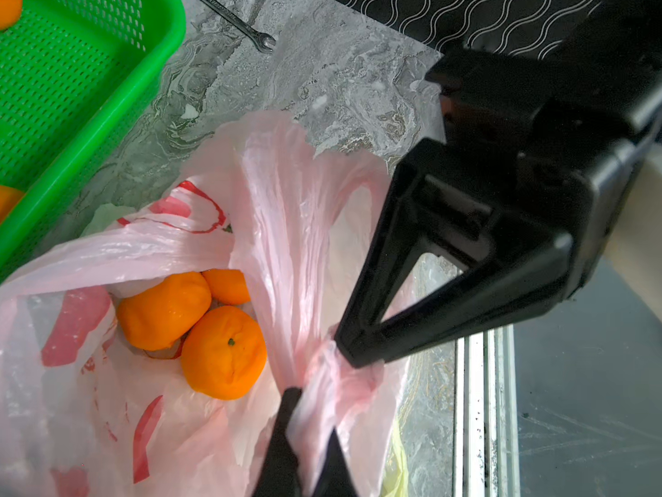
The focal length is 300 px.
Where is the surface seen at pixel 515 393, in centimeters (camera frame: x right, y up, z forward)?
(23.4, -17.3, 41.6)

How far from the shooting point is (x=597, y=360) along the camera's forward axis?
0.474m

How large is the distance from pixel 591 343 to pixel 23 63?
0.802 meters

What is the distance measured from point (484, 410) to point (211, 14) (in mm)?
605

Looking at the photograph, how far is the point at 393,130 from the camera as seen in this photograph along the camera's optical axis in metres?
0.462

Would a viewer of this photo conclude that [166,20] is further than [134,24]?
No

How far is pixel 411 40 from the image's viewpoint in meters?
0.529

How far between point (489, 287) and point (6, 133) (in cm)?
43.4

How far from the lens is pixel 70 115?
30.3 centimetres

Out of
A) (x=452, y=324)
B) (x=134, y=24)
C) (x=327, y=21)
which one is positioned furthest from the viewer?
(x=327, y=21)

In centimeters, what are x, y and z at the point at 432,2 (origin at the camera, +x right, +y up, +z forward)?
(17.4, 39.9, 52.3)

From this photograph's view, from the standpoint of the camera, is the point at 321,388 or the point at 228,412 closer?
the point at 321,388

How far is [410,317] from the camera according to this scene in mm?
111

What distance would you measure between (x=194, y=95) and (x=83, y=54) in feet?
0.425

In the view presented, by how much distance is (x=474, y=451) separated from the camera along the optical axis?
379 millimetres

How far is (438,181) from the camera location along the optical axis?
0.116 metres

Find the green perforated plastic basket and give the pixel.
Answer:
[88, 166]

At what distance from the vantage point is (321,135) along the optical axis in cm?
41.2
